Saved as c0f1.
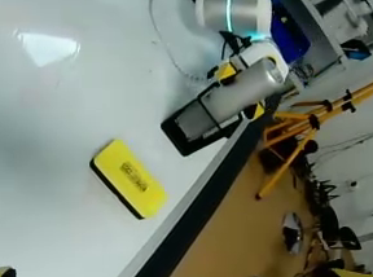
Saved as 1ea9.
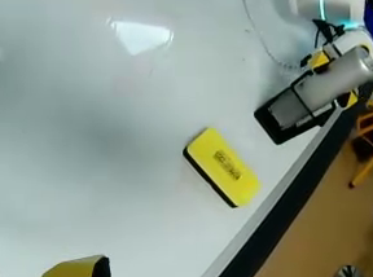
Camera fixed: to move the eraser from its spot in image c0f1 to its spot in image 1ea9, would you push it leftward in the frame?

no

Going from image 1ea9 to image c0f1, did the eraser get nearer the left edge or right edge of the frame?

left edge

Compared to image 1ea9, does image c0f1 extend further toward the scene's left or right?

right

